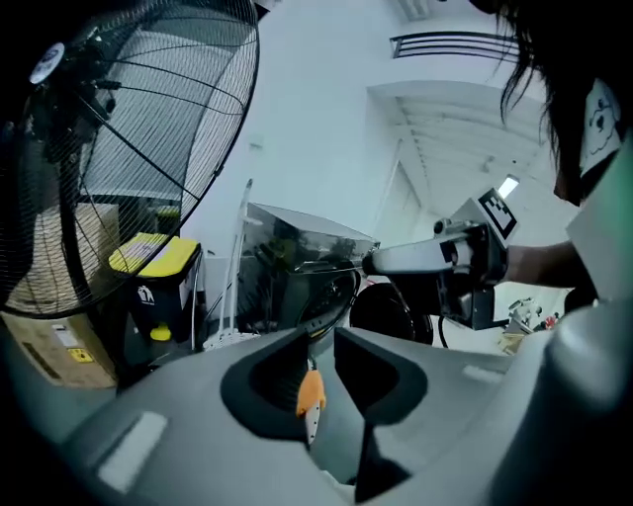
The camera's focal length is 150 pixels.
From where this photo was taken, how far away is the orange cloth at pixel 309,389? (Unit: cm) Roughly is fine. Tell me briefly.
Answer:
Depth: 38 centimetres.
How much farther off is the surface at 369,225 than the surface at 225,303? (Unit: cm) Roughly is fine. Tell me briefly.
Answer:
Approximately 158 centimetres.
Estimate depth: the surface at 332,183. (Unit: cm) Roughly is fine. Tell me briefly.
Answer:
134 centimetres or so.
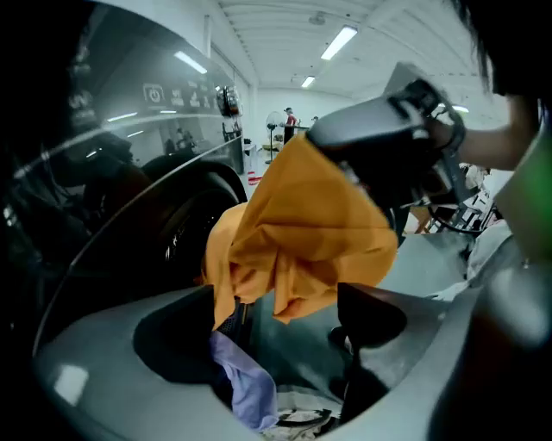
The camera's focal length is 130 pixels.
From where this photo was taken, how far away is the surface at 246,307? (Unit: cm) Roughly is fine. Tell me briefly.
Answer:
Depth: 36 centimetres.
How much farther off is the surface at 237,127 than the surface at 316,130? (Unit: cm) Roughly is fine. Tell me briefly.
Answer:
Approximately 15 centimetres.
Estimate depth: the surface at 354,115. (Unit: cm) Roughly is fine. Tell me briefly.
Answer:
7 centimetres or so.
